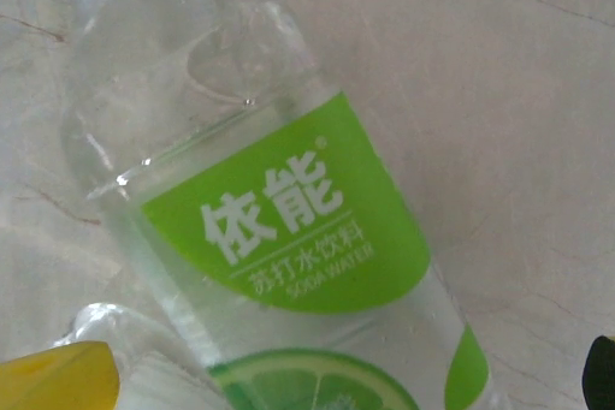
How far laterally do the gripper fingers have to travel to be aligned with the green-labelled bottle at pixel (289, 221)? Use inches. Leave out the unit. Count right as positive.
-0.5
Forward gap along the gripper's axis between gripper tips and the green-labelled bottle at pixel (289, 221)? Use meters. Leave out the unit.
0.008
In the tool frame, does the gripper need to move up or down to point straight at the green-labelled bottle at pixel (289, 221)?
up
